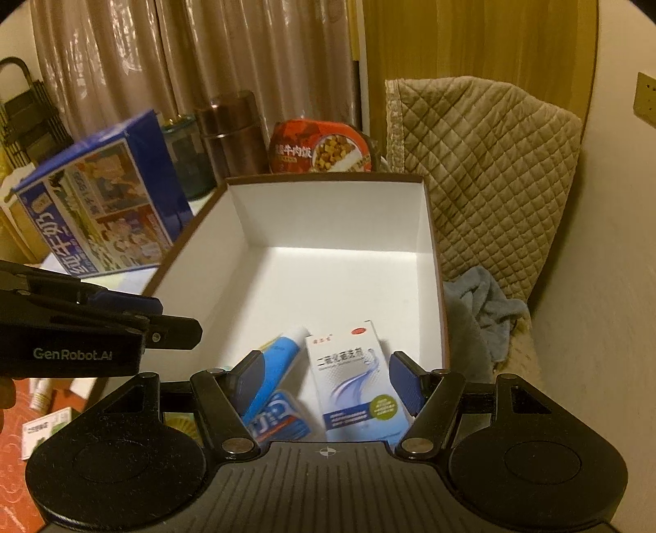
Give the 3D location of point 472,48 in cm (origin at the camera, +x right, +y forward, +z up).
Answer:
(26.3, 38.5, 42.5)

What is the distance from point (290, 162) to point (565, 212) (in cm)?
66.1

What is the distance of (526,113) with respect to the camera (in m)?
0.410

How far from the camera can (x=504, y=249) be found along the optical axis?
60.4cm

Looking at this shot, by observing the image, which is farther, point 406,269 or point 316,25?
point 316,25

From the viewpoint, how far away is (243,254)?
1.395 ft

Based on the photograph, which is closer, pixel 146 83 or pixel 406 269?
pixel 406 269

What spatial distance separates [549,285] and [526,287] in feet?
0.358

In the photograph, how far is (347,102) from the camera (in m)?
1.215

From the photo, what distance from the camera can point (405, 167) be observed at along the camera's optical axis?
524 millimetres

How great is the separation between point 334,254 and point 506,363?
1.600 ft

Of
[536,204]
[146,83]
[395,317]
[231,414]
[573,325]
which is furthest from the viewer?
[146,83]

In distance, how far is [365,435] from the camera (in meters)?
0.212

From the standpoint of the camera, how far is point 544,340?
2.265 ft

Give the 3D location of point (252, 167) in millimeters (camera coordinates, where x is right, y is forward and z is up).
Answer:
(-132, 507, 207)

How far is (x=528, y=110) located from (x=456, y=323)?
42.5 centimetres

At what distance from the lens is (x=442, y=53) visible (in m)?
0.406

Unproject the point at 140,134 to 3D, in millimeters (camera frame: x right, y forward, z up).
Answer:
(-240, 308, 192)

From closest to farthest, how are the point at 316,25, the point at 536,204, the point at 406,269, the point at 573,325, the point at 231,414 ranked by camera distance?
1. the point at 231,414
2. the point at 406,269
3. the point at 536,204
4. the point at 573,325
5. the point at 316,25

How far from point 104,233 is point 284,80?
1.133 m

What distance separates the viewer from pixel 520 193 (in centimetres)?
51.4

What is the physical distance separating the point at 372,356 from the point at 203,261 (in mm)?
210
